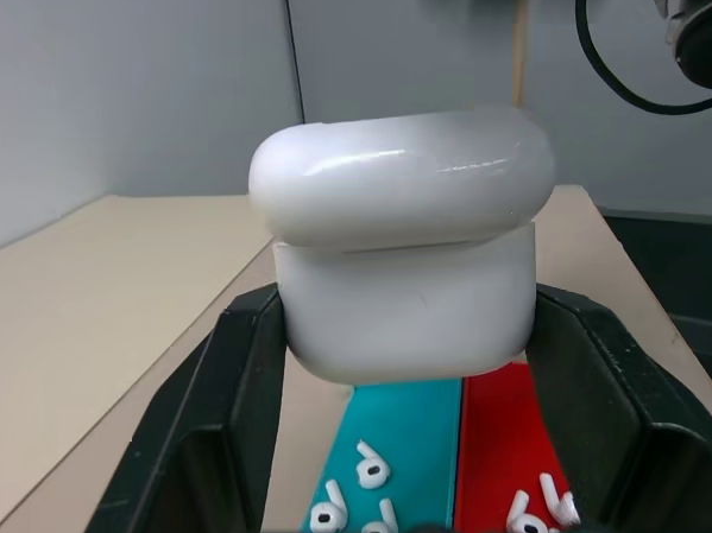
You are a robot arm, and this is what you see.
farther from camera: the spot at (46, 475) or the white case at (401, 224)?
the spot at (46, 475)

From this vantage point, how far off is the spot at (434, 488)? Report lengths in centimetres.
22 cm

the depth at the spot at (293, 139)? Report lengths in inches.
3 in

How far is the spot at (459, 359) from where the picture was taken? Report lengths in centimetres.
9 cm

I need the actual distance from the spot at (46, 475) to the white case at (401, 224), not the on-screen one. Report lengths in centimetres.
31 cm

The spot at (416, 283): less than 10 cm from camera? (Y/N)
Y

